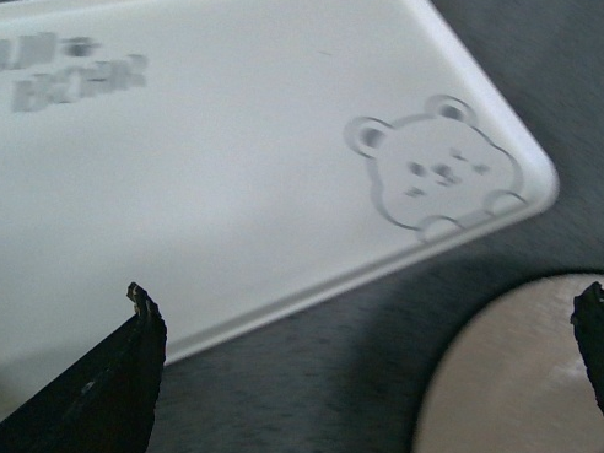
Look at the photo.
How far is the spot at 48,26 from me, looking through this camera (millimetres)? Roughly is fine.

339

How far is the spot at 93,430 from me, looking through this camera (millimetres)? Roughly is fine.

77

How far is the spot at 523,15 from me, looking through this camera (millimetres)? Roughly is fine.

438

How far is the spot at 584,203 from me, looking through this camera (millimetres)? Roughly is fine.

335

